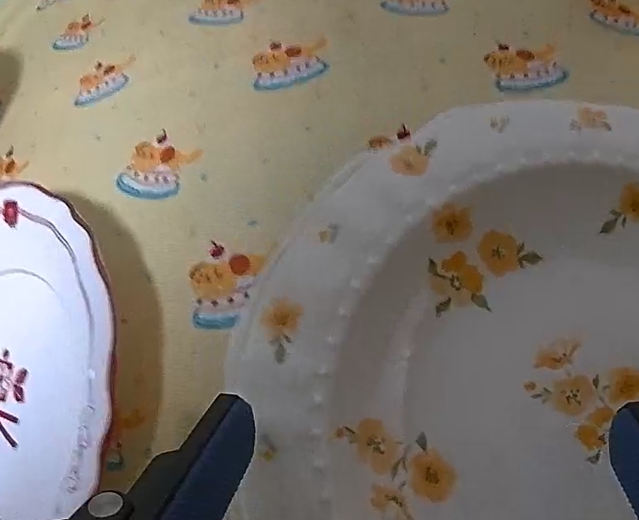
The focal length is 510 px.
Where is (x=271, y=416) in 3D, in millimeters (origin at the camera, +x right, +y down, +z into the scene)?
(-14, 41, 131)

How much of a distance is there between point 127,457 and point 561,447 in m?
0.15

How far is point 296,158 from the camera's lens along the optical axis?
0.21 meters

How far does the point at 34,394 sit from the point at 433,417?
0.536 ft

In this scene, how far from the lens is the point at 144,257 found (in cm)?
20.9

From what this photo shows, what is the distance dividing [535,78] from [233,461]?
8.09 inches

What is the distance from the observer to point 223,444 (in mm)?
103

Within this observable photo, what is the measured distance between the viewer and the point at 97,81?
0.27m

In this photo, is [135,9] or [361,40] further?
[135,9]

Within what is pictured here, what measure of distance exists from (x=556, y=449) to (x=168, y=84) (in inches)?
9.67

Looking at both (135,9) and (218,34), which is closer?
(218,34)

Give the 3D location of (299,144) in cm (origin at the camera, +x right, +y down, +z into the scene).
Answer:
(-1.0, -5.0, 21.8)

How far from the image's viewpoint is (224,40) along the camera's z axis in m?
0.26

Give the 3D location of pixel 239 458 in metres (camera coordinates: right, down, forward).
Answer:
(-0.020, 0.045, 0.109)

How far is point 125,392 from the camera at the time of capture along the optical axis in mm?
185

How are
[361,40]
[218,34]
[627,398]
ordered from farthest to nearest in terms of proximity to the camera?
[218,34] > [361,40] > [627,398]

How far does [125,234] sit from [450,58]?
0.562 ft

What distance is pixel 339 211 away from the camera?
152 millimetres

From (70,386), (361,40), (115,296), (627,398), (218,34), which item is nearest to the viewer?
(627,398)

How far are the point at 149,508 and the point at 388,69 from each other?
0.21 meters

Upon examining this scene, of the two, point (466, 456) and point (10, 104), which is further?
point (10, 104)

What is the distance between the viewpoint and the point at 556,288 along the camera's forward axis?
0.15m

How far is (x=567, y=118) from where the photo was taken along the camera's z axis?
150 mm
